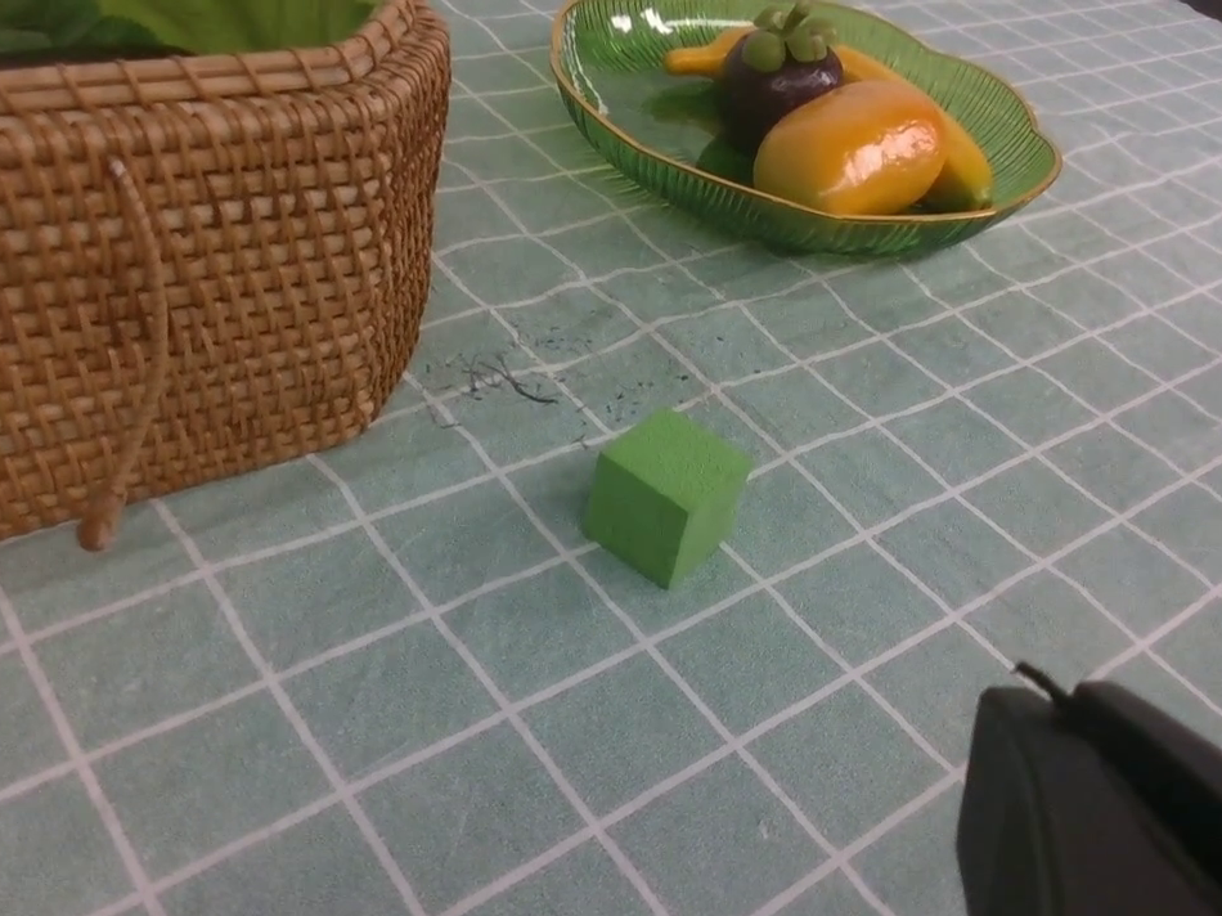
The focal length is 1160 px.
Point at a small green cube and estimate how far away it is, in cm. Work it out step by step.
Position in the image: (666, 494)
Edges: (619, 558), (708, 431)
Apparent size = √((708 − 619)² + (558 − 431)²) = 155 px
True size ≈ 4.8 cm
Depth = focal length × true size / apparent size = 1160 × 4.8 / 155 = 35.9 cm
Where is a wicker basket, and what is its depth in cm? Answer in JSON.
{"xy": [27, 283], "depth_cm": 27.7}
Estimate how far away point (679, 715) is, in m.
0.317
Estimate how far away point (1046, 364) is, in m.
0.490
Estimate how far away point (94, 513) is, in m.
0.305
